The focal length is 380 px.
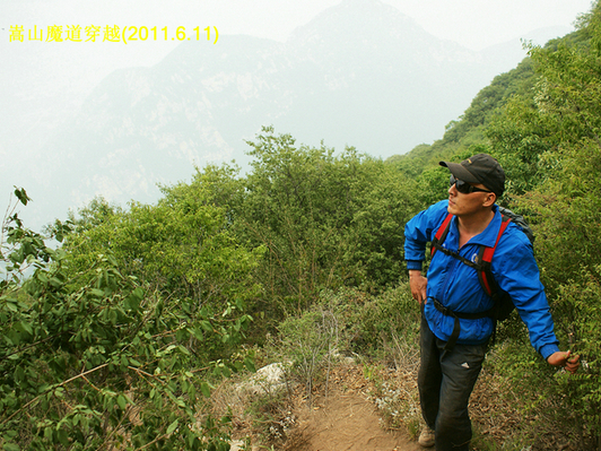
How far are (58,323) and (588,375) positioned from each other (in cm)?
267

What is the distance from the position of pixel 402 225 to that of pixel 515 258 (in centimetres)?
1810

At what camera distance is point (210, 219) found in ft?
53.7

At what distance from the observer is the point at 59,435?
52.7 inches

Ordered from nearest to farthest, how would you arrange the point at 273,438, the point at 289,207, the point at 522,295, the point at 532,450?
the point at 522,295 < the point at 532,450 < the point at 273,438 < the point at 289,207

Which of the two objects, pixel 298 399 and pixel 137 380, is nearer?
pixel 137 380

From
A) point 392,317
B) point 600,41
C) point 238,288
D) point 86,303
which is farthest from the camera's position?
point 238,288

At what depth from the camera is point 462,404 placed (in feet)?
7.88

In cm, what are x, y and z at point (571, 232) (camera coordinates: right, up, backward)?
(173, -4, -238)

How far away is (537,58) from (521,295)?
505 inches

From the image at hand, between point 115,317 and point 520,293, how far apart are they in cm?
206

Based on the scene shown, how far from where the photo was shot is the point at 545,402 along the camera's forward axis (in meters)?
2.51

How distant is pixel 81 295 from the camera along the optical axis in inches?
66.1

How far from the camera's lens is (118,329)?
6.67ft

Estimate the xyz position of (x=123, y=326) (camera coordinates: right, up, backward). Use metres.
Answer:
(-0.94, -0.53, -2.05)

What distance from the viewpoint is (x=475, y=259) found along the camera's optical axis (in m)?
2.26

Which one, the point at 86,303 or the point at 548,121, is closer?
the point at 86,303

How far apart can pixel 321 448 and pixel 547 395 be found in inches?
88.0

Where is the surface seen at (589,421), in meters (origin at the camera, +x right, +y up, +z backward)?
(1.78, -1.20, -2.29)

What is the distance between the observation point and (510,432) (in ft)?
10.4

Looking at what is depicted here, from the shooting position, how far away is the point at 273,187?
2127 cm

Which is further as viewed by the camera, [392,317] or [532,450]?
[392,317]

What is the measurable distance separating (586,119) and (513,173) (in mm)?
13696
